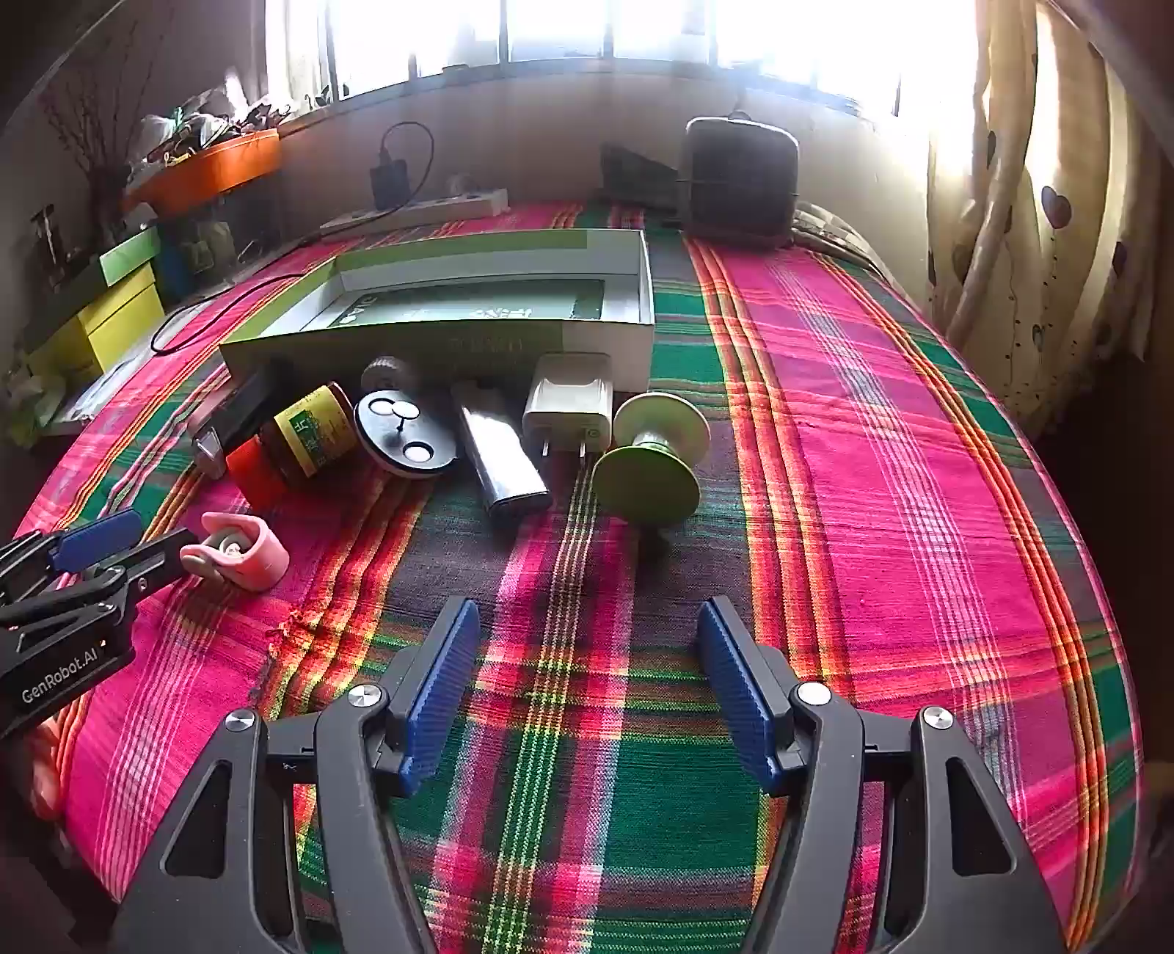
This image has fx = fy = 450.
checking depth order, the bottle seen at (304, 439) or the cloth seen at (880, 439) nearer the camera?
The bottle.
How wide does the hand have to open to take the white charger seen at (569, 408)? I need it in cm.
~3.2 centimetres.
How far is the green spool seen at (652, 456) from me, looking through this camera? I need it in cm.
~12.8 centimetres.
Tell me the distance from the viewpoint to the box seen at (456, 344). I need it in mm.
~188 millimetres.
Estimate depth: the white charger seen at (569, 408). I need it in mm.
~162 millimetres.
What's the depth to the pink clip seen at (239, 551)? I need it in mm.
~123 millimetres.
